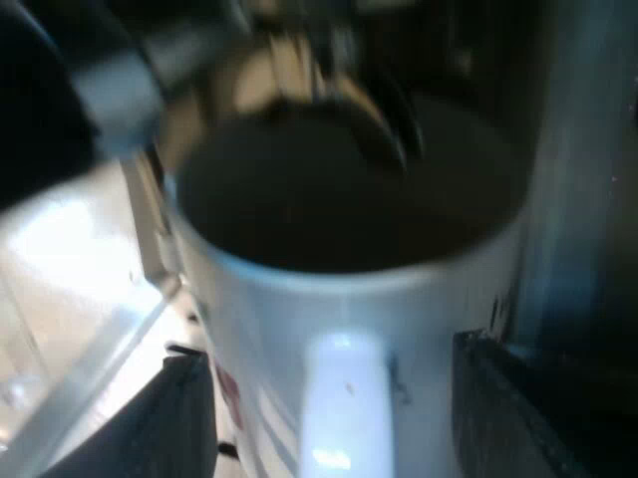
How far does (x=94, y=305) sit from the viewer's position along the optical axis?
0.33m

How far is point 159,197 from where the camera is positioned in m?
0.23

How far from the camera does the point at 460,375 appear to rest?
0.360ft

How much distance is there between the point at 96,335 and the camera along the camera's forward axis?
0.781ft

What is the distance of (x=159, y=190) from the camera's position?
224mm

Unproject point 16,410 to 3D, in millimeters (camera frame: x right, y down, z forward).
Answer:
(-132, 68, 261)

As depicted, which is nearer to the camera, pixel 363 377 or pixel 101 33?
pixel 101 33

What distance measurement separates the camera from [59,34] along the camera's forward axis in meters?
0.08

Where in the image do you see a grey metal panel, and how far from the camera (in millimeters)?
[578,199], 175 millimeters

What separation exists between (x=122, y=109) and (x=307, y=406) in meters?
0.06

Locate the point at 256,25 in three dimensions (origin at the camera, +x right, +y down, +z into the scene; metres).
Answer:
(-0.012, -0.038, 0.104)

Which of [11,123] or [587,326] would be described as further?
[587,326]

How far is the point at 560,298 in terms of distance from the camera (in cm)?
19.8

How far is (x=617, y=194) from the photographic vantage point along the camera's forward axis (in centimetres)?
16.8

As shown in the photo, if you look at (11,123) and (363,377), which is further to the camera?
(363,377)

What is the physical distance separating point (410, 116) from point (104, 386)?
0.494ft

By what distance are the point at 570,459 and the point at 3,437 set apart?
19.4 cm
